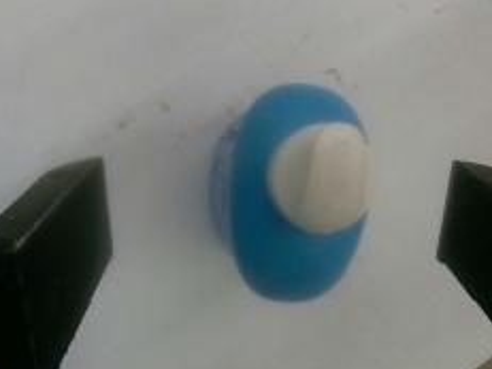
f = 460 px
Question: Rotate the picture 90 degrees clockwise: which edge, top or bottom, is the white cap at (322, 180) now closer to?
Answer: bottom

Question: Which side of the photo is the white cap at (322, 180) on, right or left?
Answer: right

